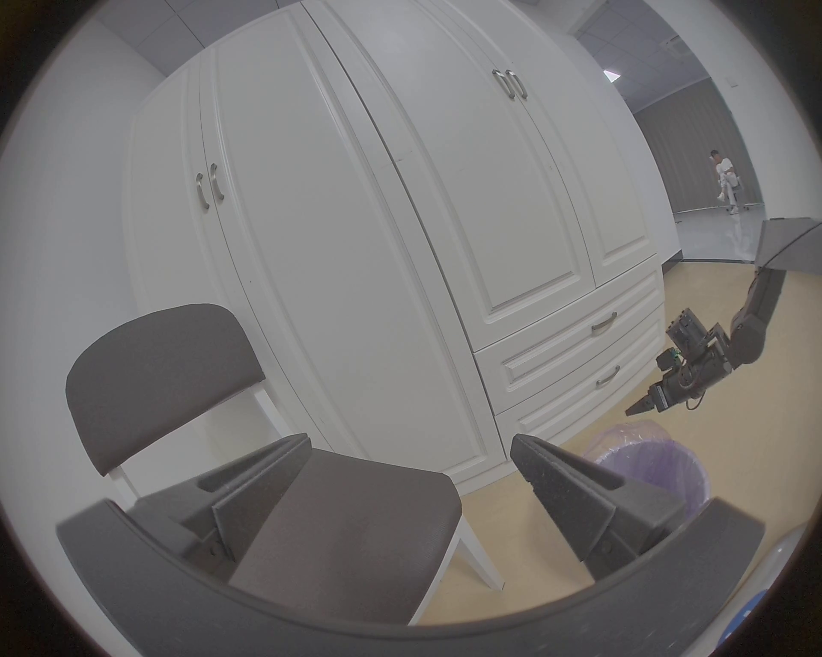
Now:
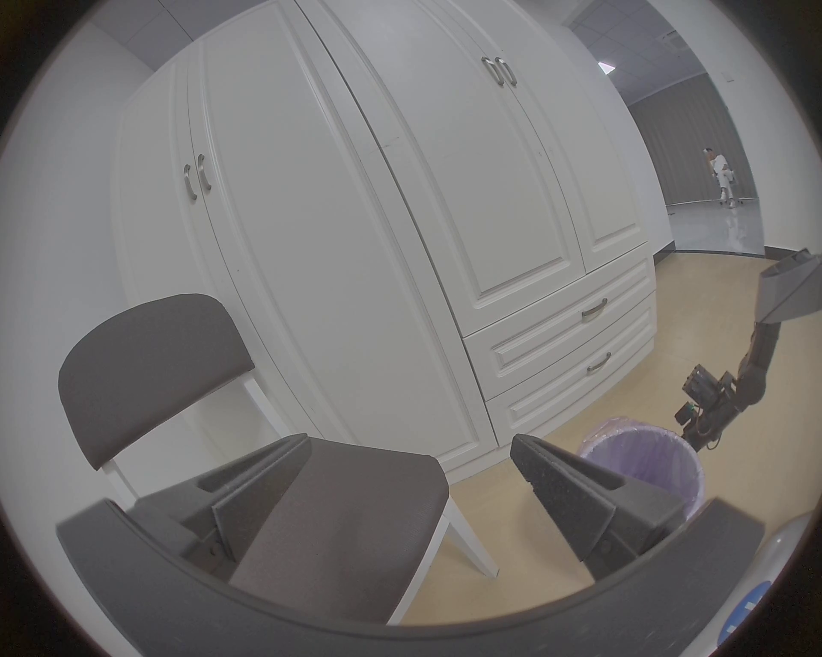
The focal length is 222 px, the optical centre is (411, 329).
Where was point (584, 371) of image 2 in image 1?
[593, 384]
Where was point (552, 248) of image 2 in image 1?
[563, 262]
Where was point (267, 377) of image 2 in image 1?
[278, 389]
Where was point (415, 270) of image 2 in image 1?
[428, 285]
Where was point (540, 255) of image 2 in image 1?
[551, 270]
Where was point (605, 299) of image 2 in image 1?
[615, 313]
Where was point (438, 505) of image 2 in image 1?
[451, 523]
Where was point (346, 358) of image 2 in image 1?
[357, 371]
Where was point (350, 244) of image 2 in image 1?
[363, 258]
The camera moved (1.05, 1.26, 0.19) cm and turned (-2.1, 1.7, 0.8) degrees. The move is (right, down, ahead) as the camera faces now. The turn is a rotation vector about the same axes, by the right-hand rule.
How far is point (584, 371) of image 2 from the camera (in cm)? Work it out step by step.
Same point in image 1: (593, 384)
Lens distortion: too large to triangulate
Depth ≈ 55.9 cm
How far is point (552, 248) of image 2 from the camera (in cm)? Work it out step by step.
Same point in image 1: (563, 262)
Lens distortion: too large to triangulate
Depth ≈ 46.6 cm
